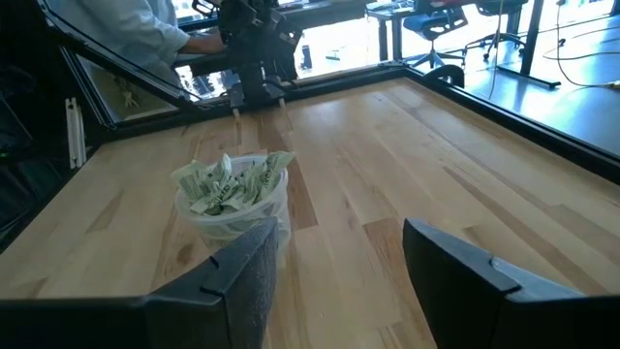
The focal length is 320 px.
Input: How far do the fingertips need to slide left or right to match up with the cup at (233, 222)? Use a full sentence.
Output: Seen from the wrist camera, the cup at (233, 222) is offset from the fingertips by 8 cm to the left.
Input: camera to the cup at (233, 222) distance pls
Use a full sentence.
Output: Relative to the camera, the cup at (233, 222) sits at a depth of 26 cm.
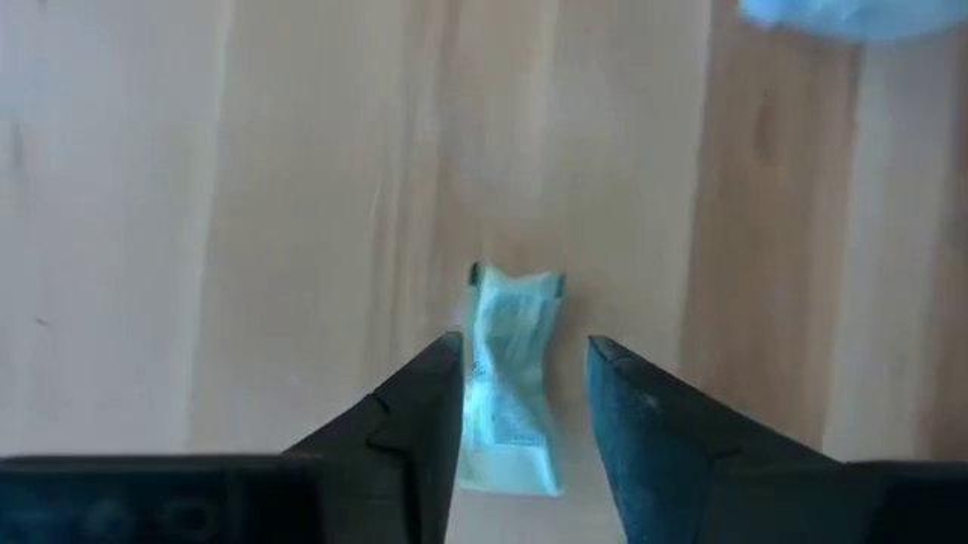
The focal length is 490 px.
Input: camera to the sachet distance pls
Use a full sentence.
Output: Relative to the camera, the sachet sits at a depth of 13 cm.
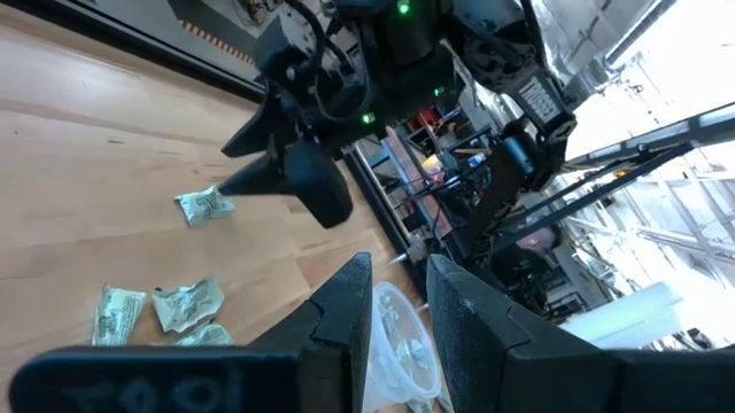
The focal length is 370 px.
Input: camera to the cup at (401, 337) distance pls
Use a full sentence.
Output: Relative to the camera, the cup at (401, 337) sits at a depth of 37 cm.
